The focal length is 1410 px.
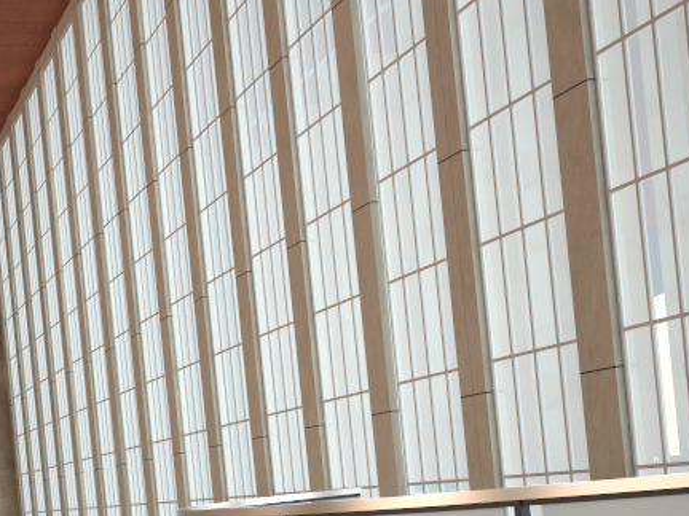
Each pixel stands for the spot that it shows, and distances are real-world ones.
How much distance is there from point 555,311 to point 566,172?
1819mm

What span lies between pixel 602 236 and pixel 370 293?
7.01 metres

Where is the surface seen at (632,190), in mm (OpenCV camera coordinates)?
(3374, -756, 17394)

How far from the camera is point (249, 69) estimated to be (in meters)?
29.8

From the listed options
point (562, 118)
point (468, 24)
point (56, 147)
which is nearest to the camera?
point (562, 118)

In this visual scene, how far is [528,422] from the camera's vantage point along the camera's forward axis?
19.7 m

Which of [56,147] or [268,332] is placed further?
[56,147]

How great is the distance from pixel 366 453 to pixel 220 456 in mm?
8437

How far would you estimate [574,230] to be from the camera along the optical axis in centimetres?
1827

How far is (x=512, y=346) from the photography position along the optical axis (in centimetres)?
2001

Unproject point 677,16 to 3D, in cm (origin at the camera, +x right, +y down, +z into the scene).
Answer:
(363, -260, 1660)

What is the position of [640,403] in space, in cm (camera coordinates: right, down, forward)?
(354, 176, 1726)

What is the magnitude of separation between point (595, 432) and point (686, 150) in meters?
3.68

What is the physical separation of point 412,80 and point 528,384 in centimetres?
565

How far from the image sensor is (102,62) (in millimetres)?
41582

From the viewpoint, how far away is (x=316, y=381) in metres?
26.7

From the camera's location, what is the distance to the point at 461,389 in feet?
69.4

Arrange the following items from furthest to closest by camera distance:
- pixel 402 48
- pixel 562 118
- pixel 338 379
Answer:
1. pixel 338 379
2. pixel 402 48
3. pixel 562 118

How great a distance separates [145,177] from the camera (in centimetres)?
3727

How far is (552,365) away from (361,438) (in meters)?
6.71

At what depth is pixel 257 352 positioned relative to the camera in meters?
29.8

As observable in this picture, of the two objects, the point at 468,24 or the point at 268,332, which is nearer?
the point at 468,24
